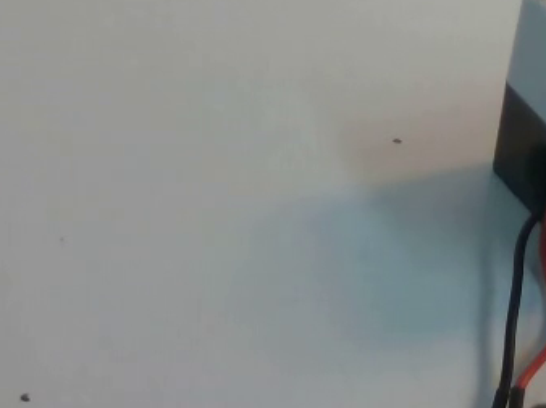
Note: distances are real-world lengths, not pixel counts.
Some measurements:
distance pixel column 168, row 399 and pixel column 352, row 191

The distance from pixel column 168, row 399 to pixel column 352, row 191 is 0.111 metres.

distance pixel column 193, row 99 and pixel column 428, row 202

The distance from pixel column 193, row 99 to pixel column 428, row 202 is 0.122 metres.

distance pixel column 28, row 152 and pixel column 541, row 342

The distance from pixel column 28, row 152 to pixel column 541, row 342 is 0.217 metres.

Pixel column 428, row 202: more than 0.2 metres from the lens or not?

Yes.

